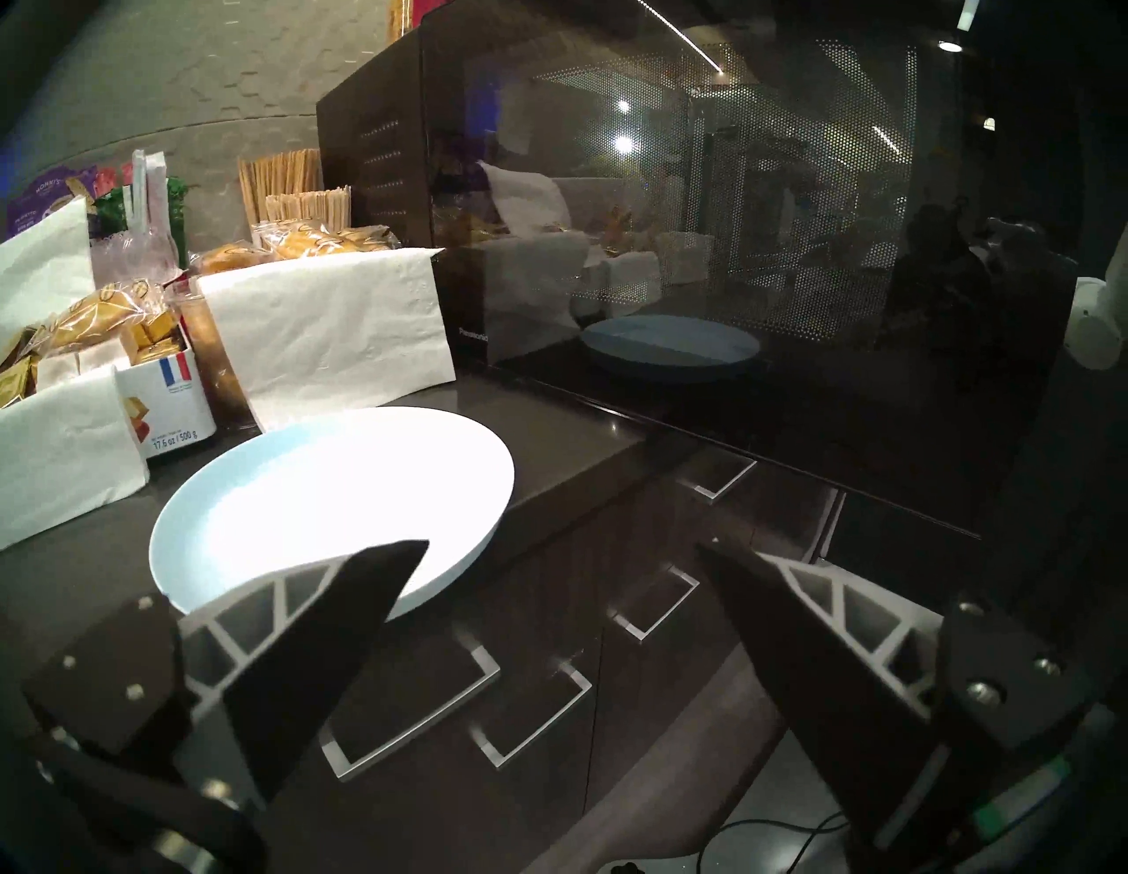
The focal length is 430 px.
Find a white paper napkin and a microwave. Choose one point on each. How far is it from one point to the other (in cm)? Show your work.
White paper napkin: pixel (335, 332), depth ~ 30.5 cm
Microwave: pixel (781, 232), depth ~ 20.5 cm
Offset in the image plane ~ 28.1 cm
Depth offset = 30.5 - 20.5 = 10.0 cm
Distance = sqrt(offset in the image plane**2 + depth offset**2) = sqrt(28.1**2 + 10.0**2) = 29.8 cm
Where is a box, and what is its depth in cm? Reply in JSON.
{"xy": [162, 393], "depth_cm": 24.3}
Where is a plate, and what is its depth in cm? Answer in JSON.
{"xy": [327, 486], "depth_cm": 25.5}
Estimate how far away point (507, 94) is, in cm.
26.8
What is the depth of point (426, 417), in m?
0.288
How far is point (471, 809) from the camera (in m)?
0.354
